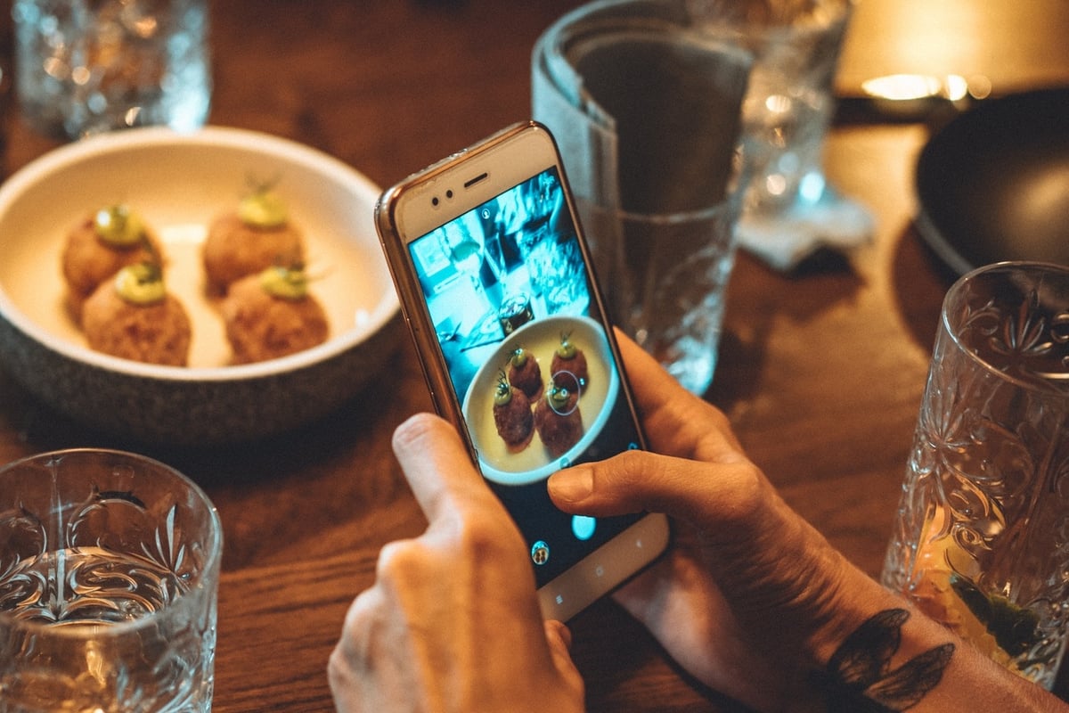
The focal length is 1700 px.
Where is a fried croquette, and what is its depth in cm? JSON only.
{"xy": [137, 327], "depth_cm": 67.7}
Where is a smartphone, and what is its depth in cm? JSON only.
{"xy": [520, 348], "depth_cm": 57.1}
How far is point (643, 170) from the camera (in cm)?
70.7
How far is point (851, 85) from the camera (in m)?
0.92
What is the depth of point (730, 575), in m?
0.57
